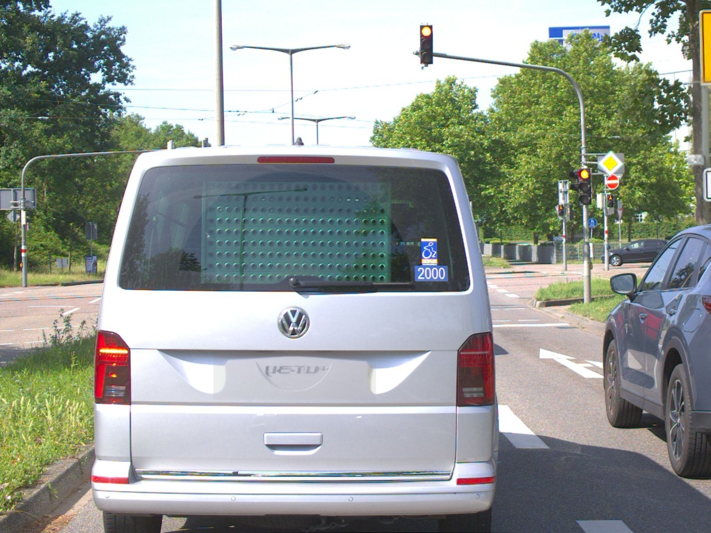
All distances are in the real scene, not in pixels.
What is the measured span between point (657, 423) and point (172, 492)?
6442 mm

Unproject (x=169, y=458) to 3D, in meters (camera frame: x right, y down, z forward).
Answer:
(-0.79, 0.81, 6.44)

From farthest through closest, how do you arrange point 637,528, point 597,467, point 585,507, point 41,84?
point 41,84
point 597,467
point 585,507
point 637,528

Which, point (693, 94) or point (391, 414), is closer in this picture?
point (391, 414)

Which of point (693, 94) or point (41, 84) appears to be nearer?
point (693, 94)

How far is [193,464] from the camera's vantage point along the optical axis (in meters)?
6.45

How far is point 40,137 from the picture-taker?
7503cm

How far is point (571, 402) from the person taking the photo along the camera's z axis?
14.7m

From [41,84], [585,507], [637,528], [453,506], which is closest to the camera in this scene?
[453,506]

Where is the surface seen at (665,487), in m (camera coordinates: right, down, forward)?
(1.95, 1.38, 9.57)

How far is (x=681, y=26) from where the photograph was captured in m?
28.1

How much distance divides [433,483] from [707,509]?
2.87 metres

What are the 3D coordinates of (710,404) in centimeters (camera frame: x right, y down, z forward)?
(216, 83, 923)

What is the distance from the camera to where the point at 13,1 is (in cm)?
7799

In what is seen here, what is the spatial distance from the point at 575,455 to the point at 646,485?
48.0 inches

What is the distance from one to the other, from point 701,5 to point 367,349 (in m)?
21.6

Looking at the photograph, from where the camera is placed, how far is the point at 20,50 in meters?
78.3

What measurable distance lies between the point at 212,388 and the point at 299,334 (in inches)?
18.0

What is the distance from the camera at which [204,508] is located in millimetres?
6402

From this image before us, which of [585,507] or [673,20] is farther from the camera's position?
[673,20]

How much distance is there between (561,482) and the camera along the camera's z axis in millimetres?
9697

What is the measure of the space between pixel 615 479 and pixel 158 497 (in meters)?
4.33

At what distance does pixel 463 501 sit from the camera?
6.43m
